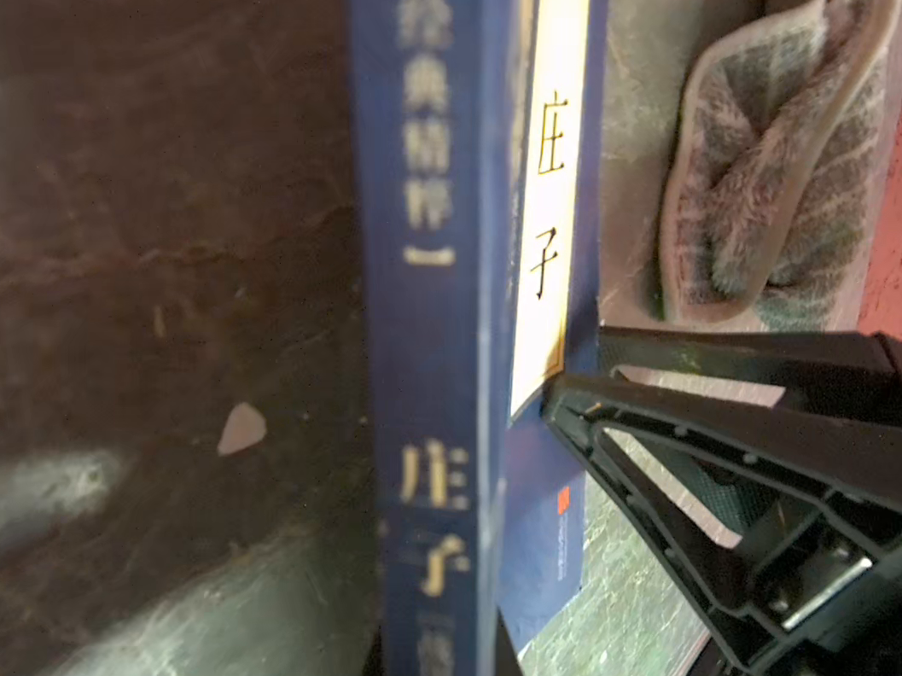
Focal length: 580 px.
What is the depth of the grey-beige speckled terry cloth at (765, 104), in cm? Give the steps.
Real size ≈ 7.2 cm
Edge pixels: (684, 92), (879, 123)
Size in pixels = sqrt((879 - 684)^2 + (123 - 92)^2) = 197 px
Distance = focal length * real size / size in pixels = 580 * 7.2 / 197 = 21.2 cm
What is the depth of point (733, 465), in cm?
12.9
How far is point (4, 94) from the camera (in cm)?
7.1
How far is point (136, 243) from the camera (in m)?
0.084
